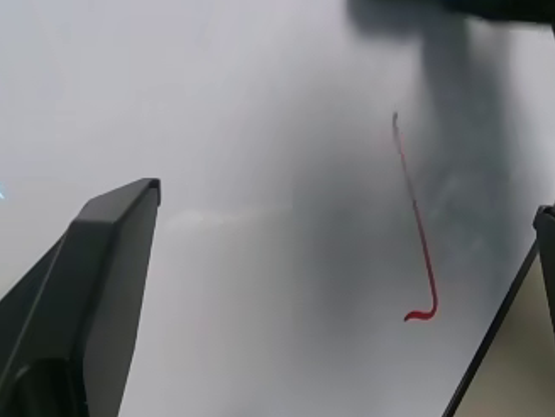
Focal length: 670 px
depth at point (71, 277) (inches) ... 3.6
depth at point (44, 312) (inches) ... 3.3
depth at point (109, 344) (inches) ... 3.7
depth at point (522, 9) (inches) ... 9.0
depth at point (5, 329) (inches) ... 3.3
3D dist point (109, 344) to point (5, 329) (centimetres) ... 1.6
